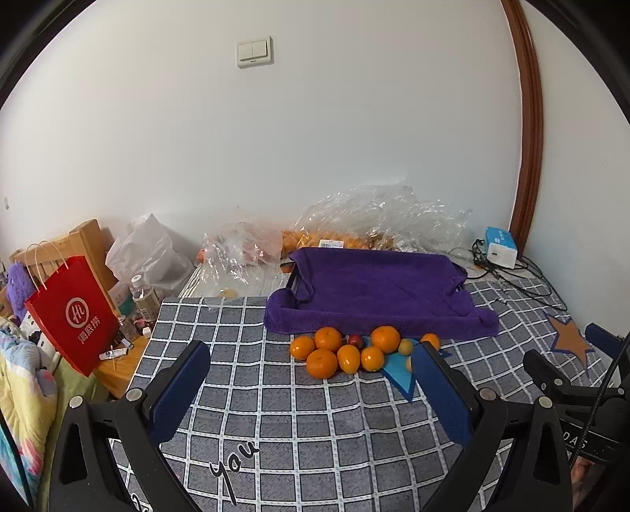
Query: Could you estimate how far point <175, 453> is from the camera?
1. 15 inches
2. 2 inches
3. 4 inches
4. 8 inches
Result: 4
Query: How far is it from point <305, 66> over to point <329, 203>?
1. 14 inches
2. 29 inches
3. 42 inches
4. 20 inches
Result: 1
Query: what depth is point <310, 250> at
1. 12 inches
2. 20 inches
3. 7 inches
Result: 2
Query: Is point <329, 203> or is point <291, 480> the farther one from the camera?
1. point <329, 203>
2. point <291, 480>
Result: 1
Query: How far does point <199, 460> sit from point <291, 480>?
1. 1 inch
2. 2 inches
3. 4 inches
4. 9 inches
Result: 3
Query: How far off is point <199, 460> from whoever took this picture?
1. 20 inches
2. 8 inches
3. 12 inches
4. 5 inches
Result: 2
